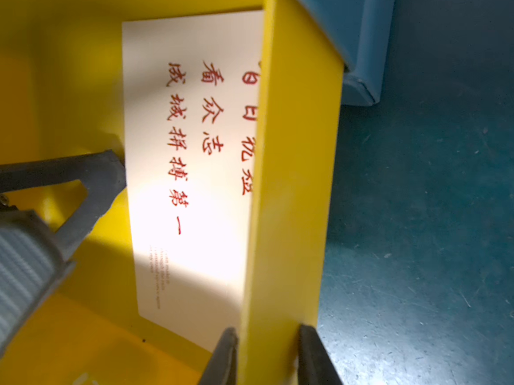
Robot: what's my move to the postcard seen at (191, 173) in my own frame, on all axes?
The end effector reaches the postcard seen at (191, 173) with its fingertips after moving 0.031m to the left, 0.030m up and 0.058m forward.
